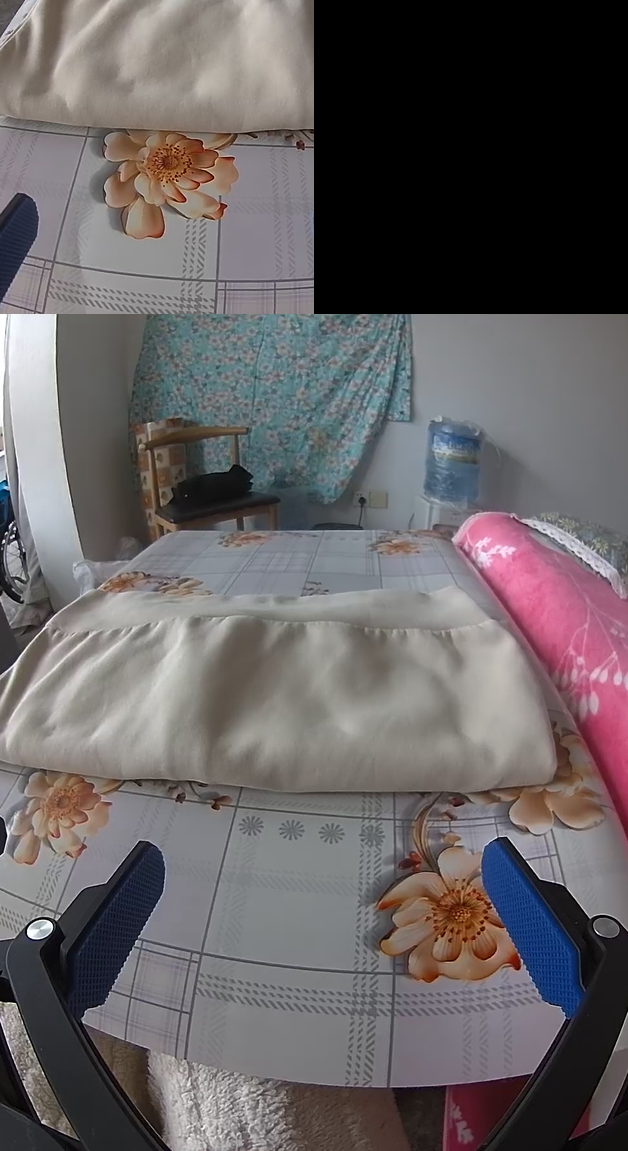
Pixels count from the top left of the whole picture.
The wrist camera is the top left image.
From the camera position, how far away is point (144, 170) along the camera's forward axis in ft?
0.776

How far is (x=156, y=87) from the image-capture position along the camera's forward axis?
248 mm

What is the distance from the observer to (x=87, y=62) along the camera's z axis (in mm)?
262

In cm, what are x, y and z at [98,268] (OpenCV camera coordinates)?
(-3.6, 6.9, 20.1)

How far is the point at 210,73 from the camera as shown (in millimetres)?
248

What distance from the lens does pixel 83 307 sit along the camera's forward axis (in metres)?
0.188

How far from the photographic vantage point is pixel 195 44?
0.853 feet

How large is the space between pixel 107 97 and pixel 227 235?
12.8 centimetres

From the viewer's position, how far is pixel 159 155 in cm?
24.3

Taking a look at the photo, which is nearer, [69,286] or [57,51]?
[69,286]

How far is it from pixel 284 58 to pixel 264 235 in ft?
0.418

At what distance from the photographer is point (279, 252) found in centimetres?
19.7

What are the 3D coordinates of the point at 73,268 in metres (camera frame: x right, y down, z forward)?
(-0.052, 0.071, 0.201)

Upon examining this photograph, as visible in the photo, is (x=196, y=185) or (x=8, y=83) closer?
(x=196, y=185)

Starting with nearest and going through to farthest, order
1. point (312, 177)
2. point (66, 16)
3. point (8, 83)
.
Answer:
point (312, 177) → point (8, 83) → point (66, 16)

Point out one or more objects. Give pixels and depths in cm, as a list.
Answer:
- cream garment (243, 41): 25.3 cm
- table (171, 287): 19.2 cm

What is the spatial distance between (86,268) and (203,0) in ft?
0.763

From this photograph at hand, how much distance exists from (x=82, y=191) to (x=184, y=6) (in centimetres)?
17.5
